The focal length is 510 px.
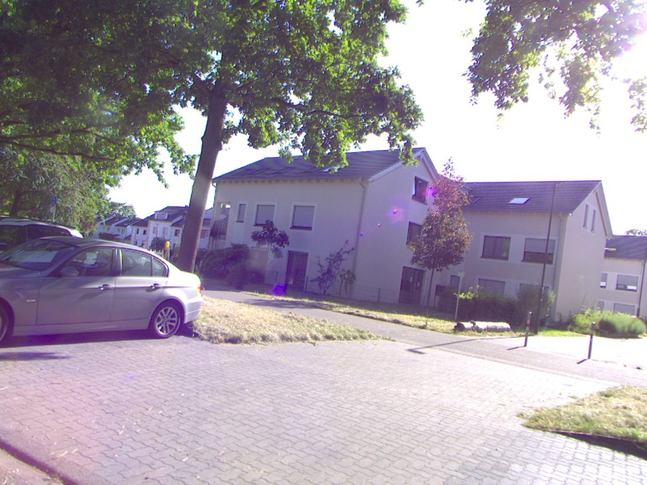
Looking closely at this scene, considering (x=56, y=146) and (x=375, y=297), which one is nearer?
(x=56, y=146)

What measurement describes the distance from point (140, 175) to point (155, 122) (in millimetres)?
7917

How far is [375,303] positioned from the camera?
27.5 meters

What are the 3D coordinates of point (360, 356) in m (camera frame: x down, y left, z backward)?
(1.99, -0.67, -9.14)

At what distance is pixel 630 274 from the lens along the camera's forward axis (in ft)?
169

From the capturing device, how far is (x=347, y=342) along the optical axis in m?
10.8

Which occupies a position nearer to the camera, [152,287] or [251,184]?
[152,287]

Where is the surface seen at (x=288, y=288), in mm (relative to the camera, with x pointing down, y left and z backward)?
(2569, 2045, -29360)

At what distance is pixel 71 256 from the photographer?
6848 millimetres

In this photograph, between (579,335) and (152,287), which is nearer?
(152,287)

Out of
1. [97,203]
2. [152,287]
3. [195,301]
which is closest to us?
[152,287]

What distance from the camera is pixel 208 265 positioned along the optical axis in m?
32.4

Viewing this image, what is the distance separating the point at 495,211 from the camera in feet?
111

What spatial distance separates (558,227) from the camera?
31453mm

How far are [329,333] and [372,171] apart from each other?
20458mm

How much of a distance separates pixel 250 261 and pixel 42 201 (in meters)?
20.9

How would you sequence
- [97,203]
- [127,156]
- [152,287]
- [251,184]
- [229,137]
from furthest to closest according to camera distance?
[97,203]
[251,184]
[127,156]
[229,137]
[152,287]

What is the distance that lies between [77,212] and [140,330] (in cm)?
3399

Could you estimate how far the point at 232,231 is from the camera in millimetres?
37187

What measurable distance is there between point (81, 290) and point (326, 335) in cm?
537

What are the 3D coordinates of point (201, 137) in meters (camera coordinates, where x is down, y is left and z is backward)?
(-2.47, 3.00, -12.50)

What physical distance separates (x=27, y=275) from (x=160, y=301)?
6.75 ft

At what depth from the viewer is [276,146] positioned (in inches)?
712
